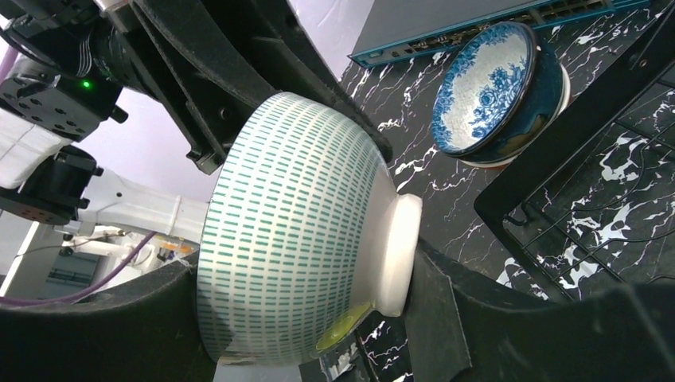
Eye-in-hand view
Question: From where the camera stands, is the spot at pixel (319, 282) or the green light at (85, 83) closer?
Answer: the spot at pixel (319, 282)

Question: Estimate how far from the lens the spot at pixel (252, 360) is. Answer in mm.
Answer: about 107 millimeters

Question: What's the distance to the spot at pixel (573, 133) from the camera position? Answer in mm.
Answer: about 270 millimeters

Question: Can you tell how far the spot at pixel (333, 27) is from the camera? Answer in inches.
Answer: about 29 inches

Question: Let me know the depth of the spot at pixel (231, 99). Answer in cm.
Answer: about 17 centimeters

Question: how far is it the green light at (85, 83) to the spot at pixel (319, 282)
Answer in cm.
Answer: about 23 centimeters

